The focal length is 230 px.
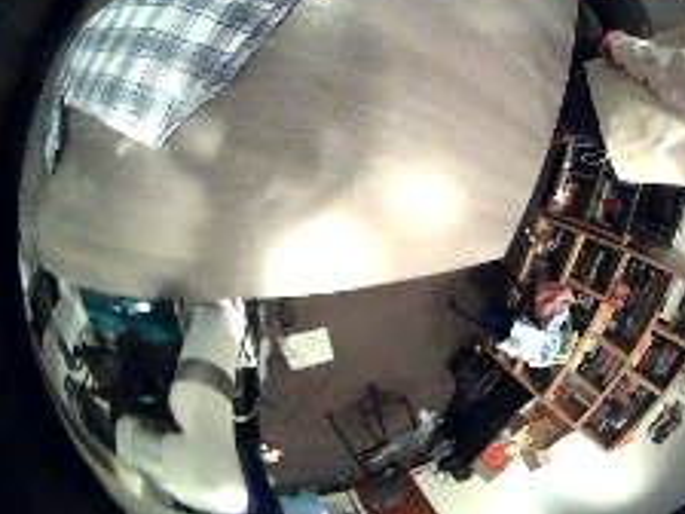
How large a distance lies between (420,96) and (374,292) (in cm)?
116.3

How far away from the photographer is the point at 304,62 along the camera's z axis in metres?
0.214

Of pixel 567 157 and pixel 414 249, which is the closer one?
pixel 414 249

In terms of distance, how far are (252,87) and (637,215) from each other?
6.984 ft

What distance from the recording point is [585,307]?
1045mm

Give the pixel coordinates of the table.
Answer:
(365, 151)

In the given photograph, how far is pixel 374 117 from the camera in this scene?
0.253 m

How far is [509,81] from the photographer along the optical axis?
0.788 feet

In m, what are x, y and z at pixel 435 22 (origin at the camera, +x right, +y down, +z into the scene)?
(0.093, -0.316, 0.196)

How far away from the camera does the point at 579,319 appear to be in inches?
46.71

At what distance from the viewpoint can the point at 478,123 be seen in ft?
0.889

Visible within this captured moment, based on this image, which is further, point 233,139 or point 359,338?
point 359,338

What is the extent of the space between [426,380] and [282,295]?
2.050 metres

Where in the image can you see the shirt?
[188,44]

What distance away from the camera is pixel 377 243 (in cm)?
33.1

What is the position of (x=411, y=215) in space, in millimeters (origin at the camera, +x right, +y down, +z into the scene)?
(98, -60, 321)

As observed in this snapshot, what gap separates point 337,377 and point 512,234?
155.2cm

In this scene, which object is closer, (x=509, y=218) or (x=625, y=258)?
(x=509, y=218)

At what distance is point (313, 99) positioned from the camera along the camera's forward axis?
23.5 cm
